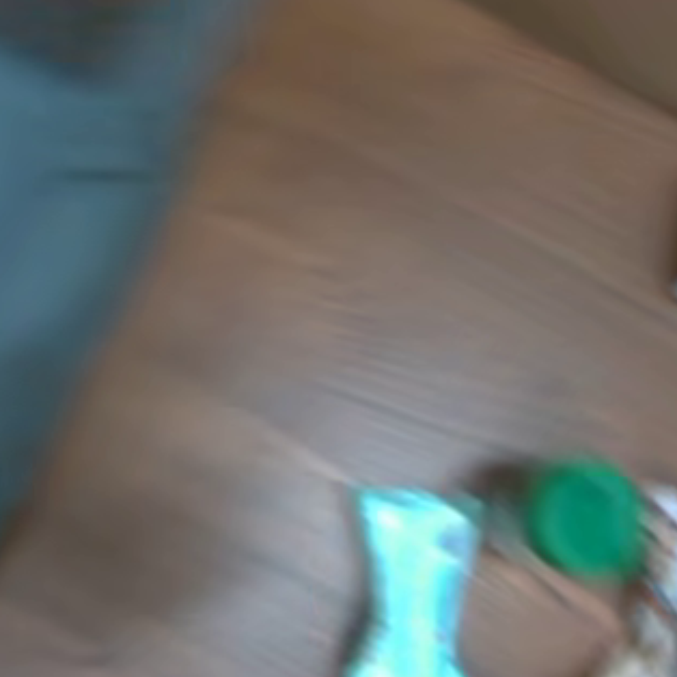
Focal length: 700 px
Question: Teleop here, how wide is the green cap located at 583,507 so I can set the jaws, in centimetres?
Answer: 6.7 centimetres.

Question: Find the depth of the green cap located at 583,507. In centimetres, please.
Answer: 39.0 centimetres.

